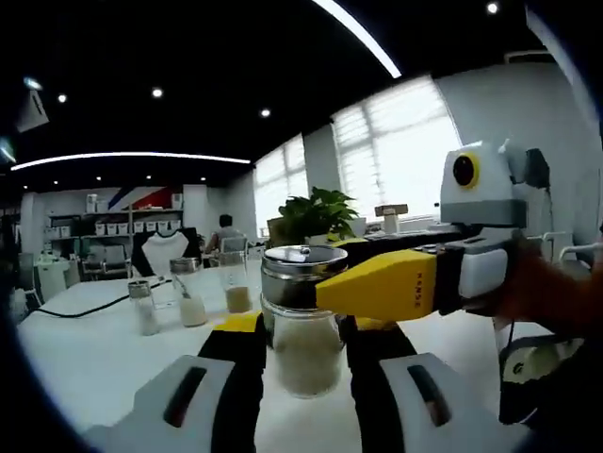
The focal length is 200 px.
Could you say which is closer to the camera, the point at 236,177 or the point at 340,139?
the point at 340,139

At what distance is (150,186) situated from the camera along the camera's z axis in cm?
377.1

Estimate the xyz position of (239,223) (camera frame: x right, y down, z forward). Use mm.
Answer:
(-1759, -61, 4942)

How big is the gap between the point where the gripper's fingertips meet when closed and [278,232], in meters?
0.916

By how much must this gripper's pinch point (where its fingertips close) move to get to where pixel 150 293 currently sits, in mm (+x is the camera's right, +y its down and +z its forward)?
(-259, 63, 114)

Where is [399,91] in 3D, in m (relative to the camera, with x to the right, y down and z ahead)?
(1.191, -1.749, 1.949)

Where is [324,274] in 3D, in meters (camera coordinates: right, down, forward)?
(0.007, 0.020, 0.081)

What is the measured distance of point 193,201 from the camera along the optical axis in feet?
14.873

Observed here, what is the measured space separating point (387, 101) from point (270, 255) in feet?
9.185

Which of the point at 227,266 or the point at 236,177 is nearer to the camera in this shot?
the point at 227,266

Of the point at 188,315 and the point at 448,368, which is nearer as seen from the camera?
the point at 448,368

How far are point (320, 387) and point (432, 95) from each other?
8.951 feet

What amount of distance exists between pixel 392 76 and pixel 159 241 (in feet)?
8.847

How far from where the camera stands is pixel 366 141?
2391mm

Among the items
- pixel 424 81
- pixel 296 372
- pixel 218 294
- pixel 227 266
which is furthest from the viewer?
pixel 424 81

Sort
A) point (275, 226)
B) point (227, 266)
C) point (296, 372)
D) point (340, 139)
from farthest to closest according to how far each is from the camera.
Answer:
point (340, 139) > point (275, 226) > point (227, 266) > point (296, 372)

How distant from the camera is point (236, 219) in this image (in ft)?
16.571

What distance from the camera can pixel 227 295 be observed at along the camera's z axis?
0.356 metres

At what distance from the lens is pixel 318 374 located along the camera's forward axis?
0.085 metres

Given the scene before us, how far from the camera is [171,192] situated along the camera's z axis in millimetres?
4155

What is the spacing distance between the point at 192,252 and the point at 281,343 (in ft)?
3.657

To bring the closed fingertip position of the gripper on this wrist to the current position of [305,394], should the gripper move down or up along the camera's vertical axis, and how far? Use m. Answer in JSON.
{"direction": "down", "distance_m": 0.048}

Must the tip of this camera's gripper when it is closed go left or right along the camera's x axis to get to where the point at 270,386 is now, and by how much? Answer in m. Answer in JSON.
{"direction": "left", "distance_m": 0.033}

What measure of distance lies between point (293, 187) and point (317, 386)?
11.431 feet

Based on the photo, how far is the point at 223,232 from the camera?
2663 mm

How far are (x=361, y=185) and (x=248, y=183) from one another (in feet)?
9.907

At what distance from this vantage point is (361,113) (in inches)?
94.28
